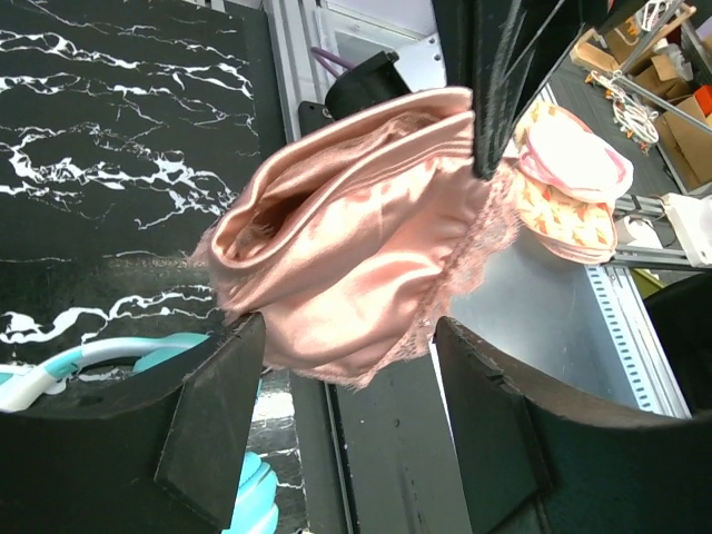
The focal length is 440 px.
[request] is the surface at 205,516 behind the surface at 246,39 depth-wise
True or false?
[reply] False
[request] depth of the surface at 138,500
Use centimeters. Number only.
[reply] 6.7
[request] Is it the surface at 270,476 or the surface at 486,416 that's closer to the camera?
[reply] surface at 486,416
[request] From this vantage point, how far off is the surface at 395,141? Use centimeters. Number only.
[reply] 14.9
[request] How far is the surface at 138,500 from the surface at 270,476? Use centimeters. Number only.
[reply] 25.7
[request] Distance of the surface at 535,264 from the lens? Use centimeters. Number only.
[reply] 62.8
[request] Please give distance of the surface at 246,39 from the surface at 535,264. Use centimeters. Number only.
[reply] 49.5
